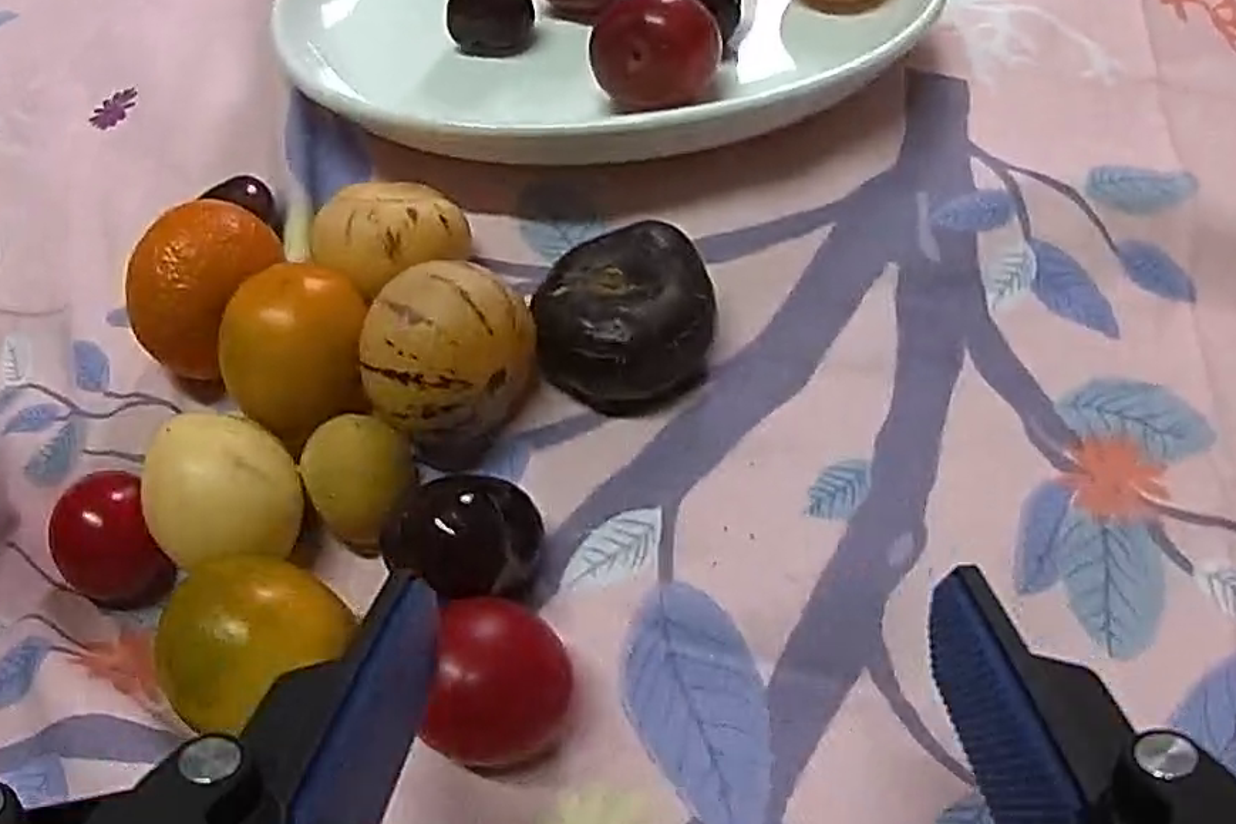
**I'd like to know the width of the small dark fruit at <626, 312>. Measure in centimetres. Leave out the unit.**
4.4

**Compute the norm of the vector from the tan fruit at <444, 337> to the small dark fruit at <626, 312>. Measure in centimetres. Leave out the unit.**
4.3

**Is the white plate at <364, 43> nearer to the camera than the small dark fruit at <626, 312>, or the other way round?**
small dark fruit

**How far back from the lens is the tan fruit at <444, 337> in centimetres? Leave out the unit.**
17.6

